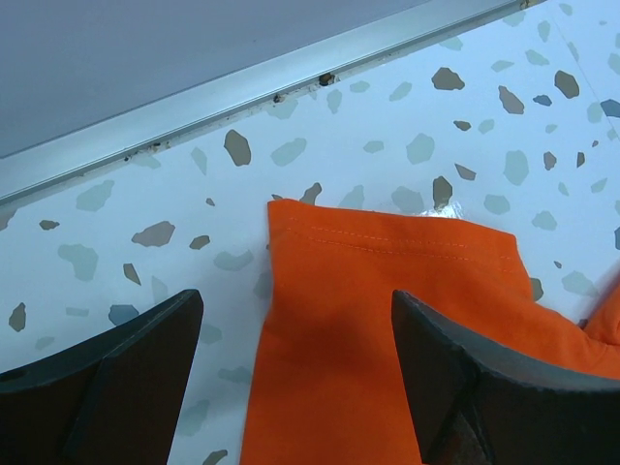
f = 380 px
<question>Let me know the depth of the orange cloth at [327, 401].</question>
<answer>18.6 centimeters or so.</answer>
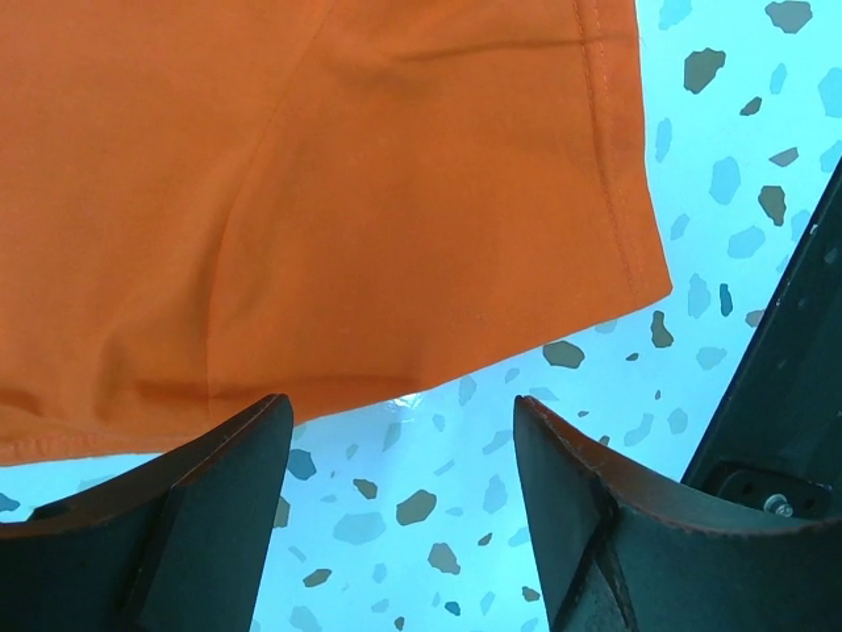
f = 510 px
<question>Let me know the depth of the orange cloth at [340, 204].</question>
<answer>19.6 centimeters or so.</answer>
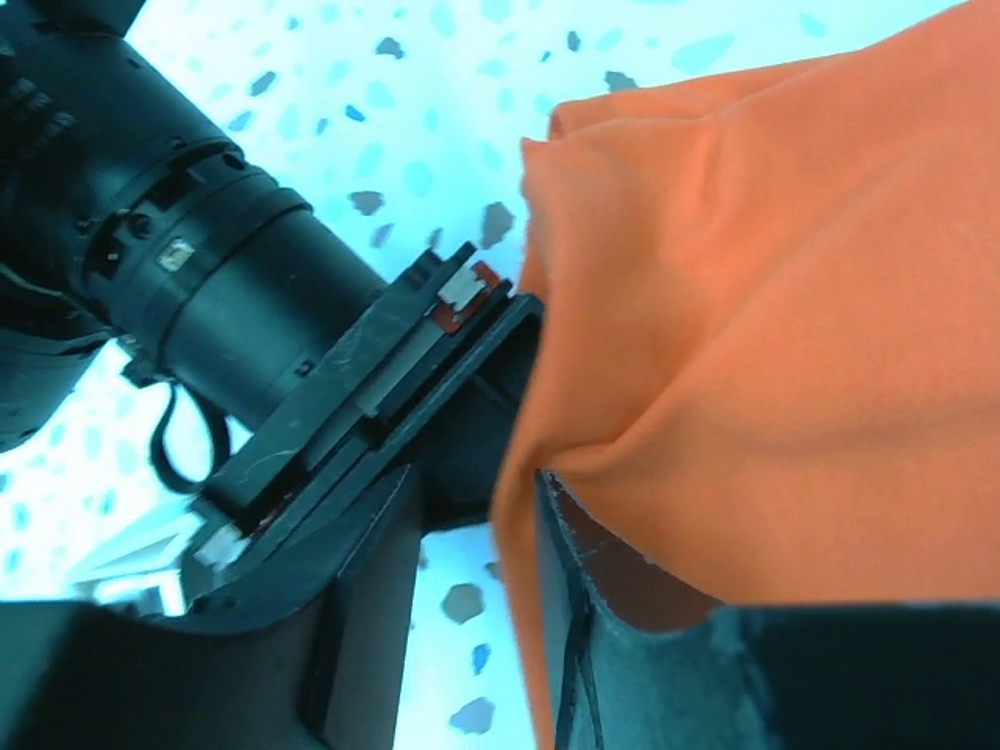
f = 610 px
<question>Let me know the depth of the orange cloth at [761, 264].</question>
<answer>16.6 centimeters or so.</answer>
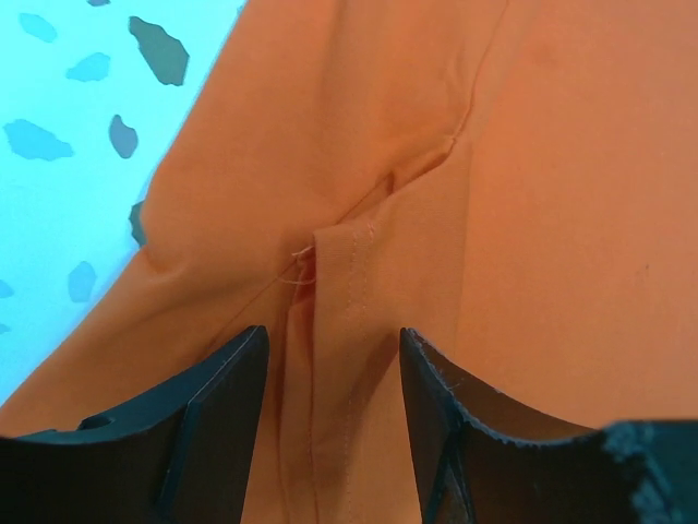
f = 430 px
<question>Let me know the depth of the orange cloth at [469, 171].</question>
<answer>17.2 centimeters or so.</answer>
